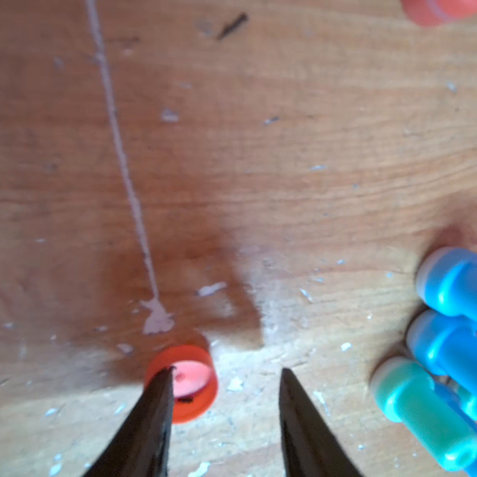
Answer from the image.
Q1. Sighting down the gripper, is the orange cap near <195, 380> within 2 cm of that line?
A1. yes

